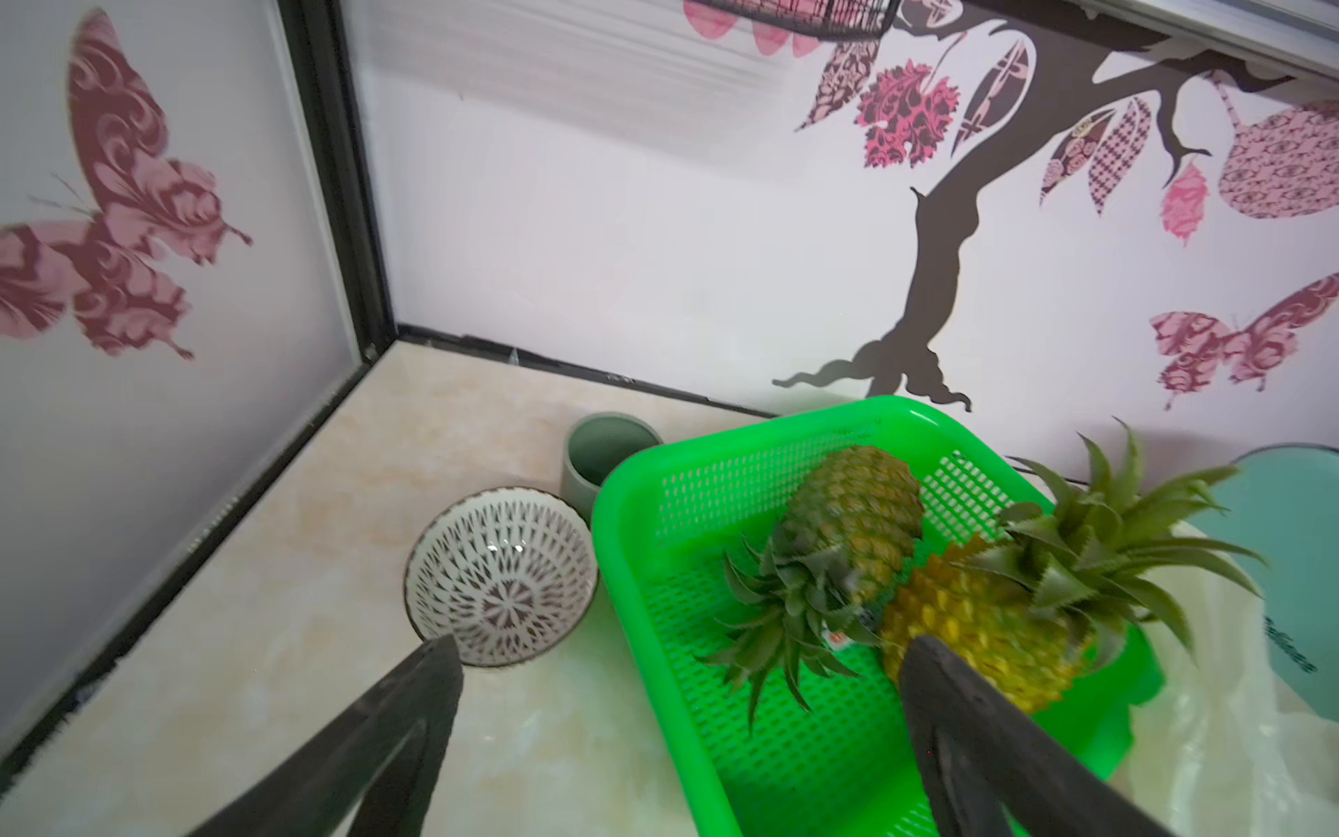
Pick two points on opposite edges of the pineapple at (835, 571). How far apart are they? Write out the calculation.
True size ≈ 20.0 cm
Opposite edges: (725, 677), (918, 492)
Size in the image = √((918 − 725)² + (677 − 492)²) = 267 px
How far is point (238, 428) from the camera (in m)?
0.37
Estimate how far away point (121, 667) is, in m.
0.26
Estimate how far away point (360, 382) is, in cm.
45.7
